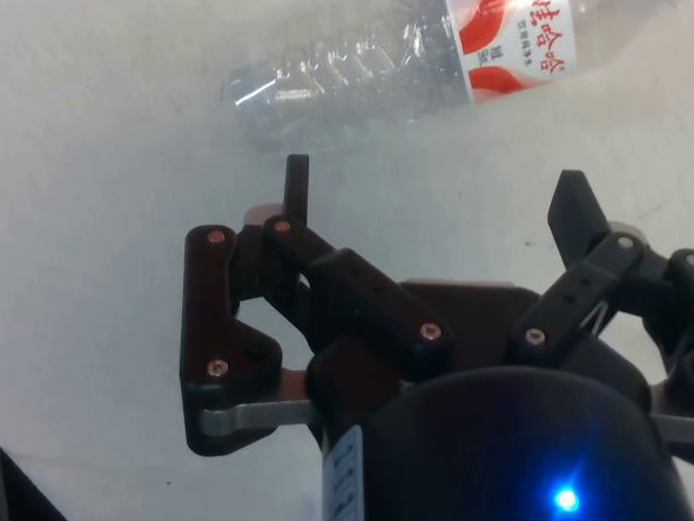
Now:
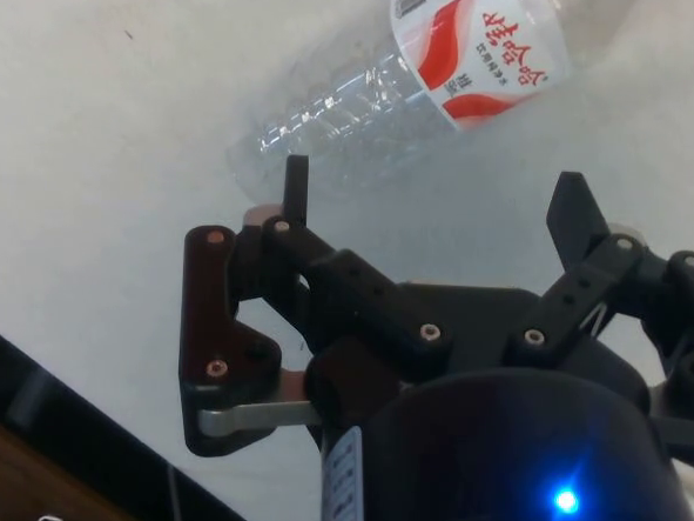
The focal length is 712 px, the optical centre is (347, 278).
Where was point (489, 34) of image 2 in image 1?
[532, 13]
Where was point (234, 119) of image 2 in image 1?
[218, 56]
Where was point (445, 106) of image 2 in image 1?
[470, 73]
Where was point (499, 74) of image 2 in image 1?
[528, 54]
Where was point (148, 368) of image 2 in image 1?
[14, 326]
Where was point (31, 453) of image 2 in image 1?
out of view
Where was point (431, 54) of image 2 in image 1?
[476, 20]
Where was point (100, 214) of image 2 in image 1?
[24, 133]
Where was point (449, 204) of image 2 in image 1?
[403, 189]
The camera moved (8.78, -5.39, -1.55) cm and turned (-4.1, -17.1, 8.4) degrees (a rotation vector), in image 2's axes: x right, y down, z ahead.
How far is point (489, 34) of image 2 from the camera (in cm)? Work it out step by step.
Match in image 1: (532, 13)
Lens distortion: small
Corrected for the turn = (532, 13) rotated by (4.1, 17.1, -8.4) degrees = (742, -132)
Disparity in x = 742 - 489 = 253 px
Pixels from centre = 742 - 347 = 395 px
Depth = (focal length * move right - pixels from centre * move ahead) / disparity = (712 * 8.78 - 395 * (-1.55)) / 253 = (6251.36 - (-612.25)) / 253 = 6863.61 / 253 = 27.1 cm
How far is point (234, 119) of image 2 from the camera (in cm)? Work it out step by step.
Match in image 1: (218, 56)
Lens distortion: small
Corrected for the turn = (218, 56) rotated by (4.1, 17.1, -8.4) degrees = (396, 9)
Disparity in x = 396 - 234 = 162 px
Pixels from centre = 396 - 347 = 49 px
Depth = (focal length * move right - pixels from centre * move ahead) / disparity = (712 * 8.78 - 49 * (-1.55)) / 162 = (6251.36 - (-75.95)) / 162 = 6327.31 / 162 = 39.1 cm
